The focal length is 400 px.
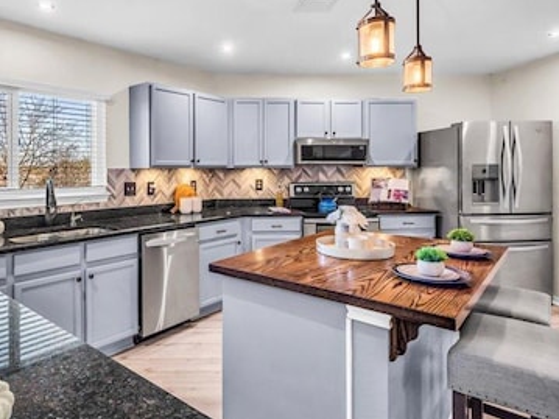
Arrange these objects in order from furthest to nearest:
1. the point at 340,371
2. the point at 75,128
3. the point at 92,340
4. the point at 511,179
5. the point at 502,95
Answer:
the point at 502,95
the point at 511,179
the point at 75,128
the point at 92,340
the point at 340,371

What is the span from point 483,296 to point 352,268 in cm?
82

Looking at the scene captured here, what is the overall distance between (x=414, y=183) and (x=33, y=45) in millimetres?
4389

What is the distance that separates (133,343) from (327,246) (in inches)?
73.7

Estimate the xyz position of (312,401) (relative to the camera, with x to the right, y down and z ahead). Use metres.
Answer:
(0.11, 0.75, 1.70)

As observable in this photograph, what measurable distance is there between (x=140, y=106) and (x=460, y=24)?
2.80 m

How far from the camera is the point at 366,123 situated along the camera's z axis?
15.8ft

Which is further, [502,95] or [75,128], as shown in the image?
[502,95]

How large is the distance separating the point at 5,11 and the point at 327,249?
2.75 metres

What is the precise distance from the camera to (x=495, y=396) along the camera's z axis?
1610 mm

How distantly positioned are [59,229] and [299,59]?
2.93 metres

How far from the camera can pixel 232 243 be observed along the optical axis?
4.00 metres

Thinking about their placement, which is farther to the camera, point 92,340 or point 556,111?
point 556,111

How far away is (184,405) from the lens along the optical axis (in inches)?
31.7

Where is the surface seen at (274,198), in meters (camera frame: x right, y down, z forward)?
(-0.10, -0.15, 4.90)

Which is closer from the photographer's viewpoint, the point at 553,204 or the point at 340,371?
the point at 340,371

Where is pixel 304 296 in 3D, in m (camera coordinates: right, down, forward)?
(0.08, 0.35, 1.70)

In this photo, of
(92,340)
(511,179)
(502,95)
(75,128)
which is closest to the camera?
(92,340)

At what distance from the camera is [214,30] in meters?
3.18

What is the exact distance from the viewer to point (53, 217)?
296 centimetres

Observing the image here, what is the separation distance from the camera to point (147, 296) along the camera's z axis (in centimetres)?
309

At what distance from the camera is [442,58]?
174 inches

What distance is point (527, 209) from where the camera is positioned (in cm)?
443
